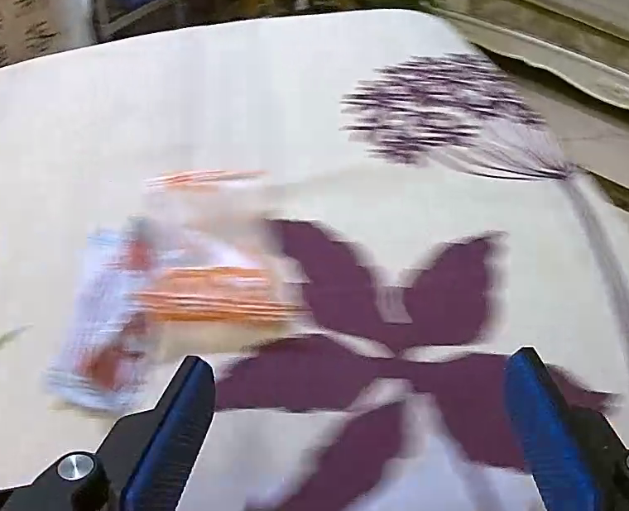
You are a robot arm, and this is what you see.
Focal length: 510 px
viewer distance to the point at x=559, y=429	8 centimetres.
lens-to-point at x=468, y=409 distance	15 centimetres.
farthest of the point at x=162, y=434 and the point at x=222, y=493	The point at x=222, y=493.
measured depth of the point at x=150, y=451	8 centimetres.
